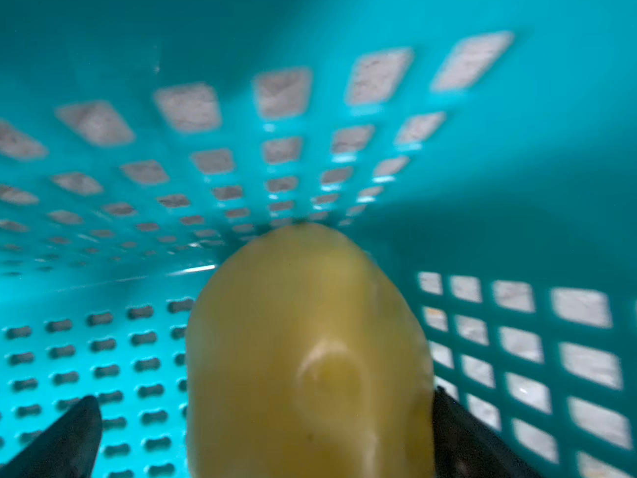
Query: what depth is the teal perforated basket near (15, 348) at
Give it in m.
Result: The depth is 0.108m.
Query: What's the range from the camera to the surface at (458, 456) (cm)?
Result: 9.1cm, roughly.
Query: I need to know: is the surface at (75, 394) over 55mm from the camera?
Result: yep
